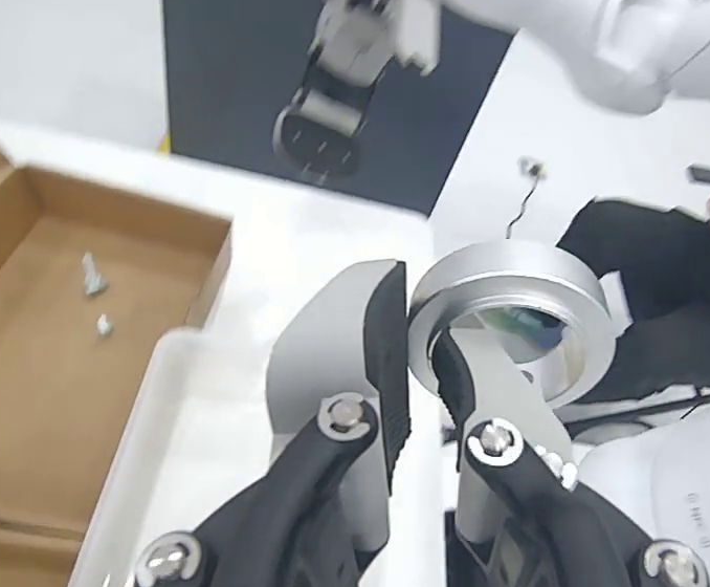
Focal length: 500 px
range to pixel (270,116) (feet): 4
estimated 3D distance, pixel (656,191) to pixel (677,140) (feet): 2
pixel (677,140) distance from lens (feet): 9
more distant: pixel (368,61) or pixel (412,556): pixel (412,556)
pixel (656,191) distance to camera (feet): 8
